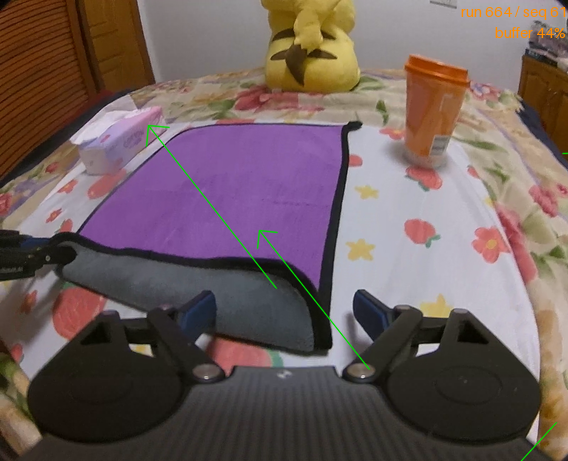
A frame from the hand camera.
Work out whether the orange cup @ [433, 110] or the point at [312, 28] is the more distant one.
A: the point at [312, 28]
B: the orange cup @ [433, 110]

A

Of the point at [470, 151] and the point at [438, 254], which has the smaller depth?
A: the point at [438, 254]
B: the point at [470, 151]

A

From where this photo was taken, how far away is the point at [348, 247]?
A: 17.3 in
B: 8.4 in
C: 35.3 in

B

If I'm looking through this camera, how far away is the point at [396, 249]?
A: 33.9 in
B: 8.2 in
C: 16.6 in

B

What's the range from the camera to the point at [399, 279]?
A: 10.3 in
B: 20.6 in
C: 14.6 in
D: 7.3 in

D

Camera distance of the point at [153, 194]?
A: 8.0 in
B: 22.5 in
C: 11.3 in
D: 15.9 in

C

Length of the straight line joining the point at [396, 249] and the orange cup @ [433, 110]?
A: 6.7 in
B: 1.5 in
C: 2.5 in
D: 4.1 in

A

